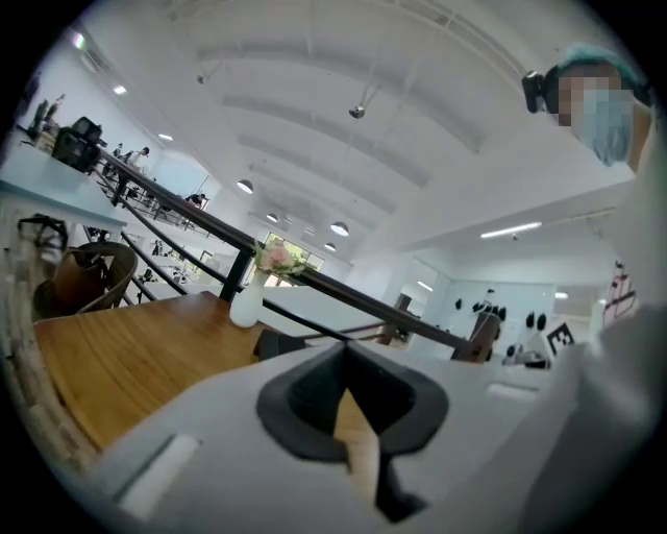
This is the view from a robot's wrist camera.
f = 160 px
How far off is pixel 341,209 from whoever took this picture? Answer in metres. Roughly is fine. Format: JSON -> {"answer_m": 5.77}
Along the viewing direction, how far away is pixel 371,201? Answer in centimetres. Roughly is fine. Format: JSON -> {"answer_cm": 475}
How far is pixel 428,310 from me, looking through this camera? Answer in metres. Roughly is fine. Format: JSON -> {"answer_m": 3.96}
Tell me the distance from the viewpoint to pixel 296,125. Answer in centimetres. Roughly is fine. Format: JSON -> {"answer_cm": 308}
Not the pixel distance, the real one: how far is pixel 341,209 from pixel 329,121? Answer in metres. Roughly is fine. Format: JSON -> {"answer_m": 3.18}
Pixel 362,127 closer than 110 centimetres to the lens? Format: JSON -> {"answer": false}
